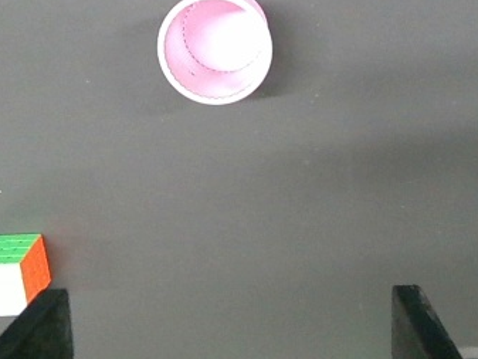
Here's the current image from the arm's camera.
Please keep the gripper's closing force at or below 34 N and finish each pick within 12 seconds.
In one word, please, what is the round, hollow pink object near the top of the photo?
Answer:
Cup
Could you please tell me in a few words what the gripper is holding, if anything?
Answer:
Nothing, it's empty
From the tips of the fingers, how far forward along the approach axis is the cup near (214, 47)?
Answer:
372 millimeters.
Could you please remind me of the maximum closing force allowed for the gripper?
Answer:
The gripper's closing force may be at most 34 N.
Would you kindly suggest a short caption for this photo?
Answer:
Pink cup and colourful cube on grey
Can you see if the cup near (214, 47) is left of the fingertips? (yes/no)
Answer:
Yes.
